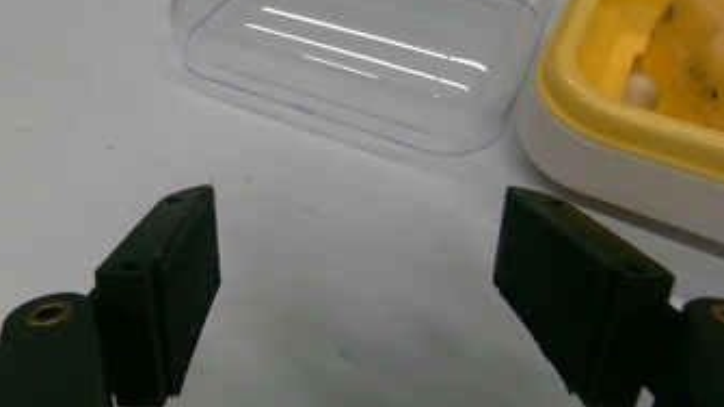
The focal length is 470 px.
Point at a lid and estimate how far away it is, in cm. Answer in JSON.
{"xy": [377, 33], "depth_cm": 18.8}
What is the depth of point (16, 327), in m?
0.062
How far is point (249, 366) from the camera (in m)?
0.119
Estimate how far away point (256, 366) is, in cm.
11.9
